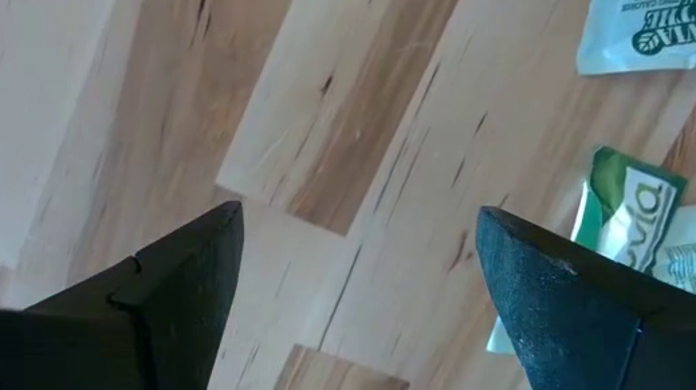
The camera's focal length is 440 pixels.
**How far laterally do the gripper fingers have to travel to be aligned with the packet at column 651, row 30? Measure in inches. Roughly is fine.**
4in to the right, approximately.

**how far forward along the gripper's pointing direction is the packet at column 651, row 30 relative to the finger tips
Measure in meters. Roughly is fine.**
Approximately 0.04m.

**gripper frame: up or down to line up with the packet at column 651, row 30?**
It's up.

